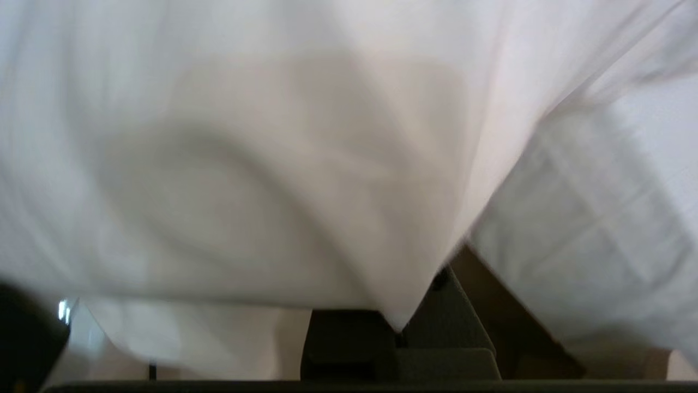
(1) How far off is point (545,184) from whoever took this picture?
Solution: About 33 centimetres.
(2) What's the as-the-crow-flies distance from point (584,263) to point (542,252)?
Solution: About 4 centimetres.
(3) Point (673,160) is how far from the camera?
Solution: About 30 centimetres.
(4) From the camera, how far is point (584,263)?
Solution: About 38 centimetres.
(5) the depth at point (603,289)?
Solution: About 40 centimetres.
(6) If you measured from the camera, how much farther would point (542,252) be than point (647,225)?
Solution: About 8 centimetres.
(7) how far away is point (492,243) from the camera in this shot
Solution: About 43 centimetres.
